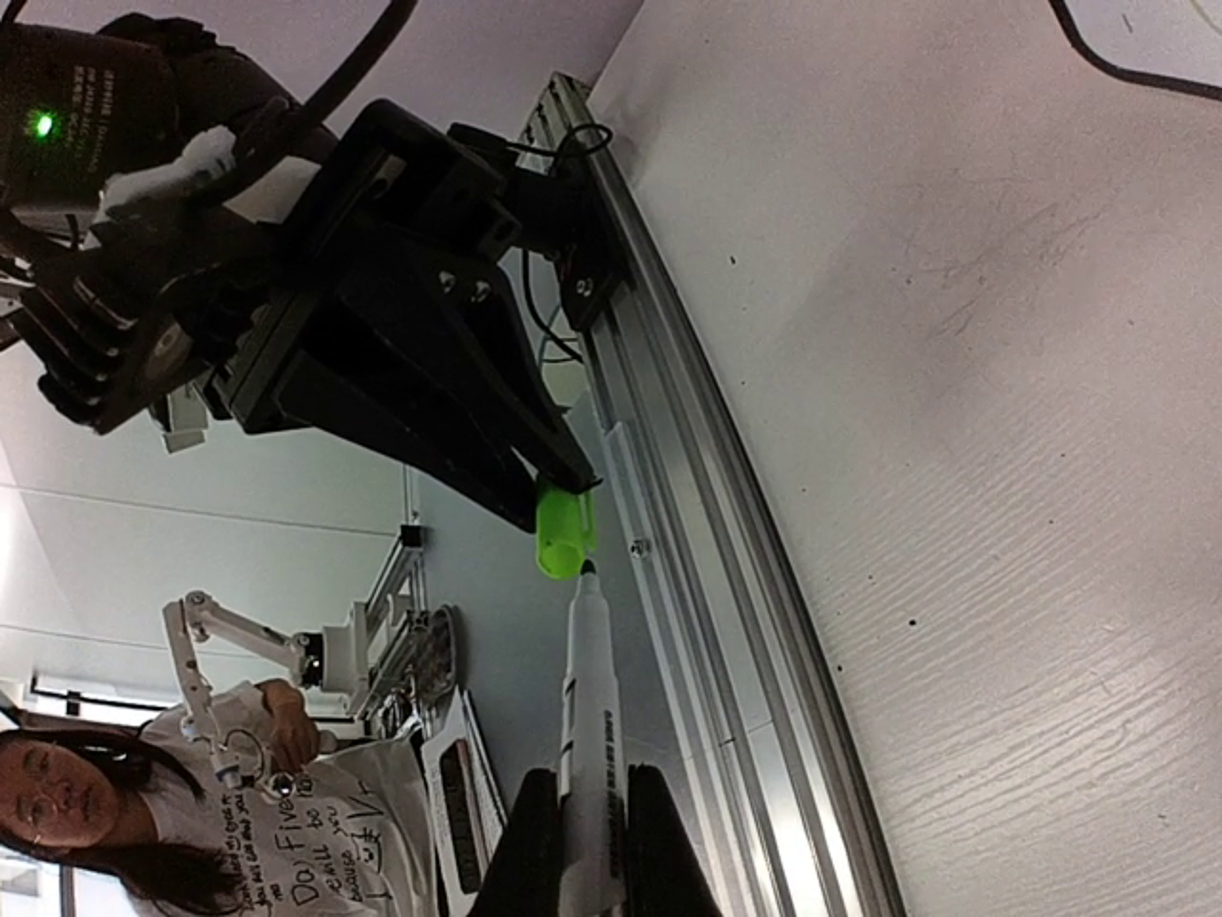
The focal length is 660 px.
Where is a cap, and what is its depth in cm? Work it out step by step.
Location: (562, 528)
Edges: (537, 530), (594, 530)
Span in the image = 594 − 537 = 57 px
Real span ≈ 1.4 cm
Distance = focal length × real span ÷ span in the image = 660 × 1.4 ÷ 57 = 16.2 cm
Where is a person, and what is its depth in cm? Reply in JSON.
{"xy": [79, 805], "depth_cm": 60.7}
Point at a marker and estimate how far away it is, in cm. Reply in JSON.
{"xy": [592, 707], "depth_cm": 10.6}
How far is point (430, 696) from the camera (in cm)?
68.5
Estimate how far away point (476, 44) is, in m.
0.535
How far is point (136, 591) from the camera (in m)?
1.835
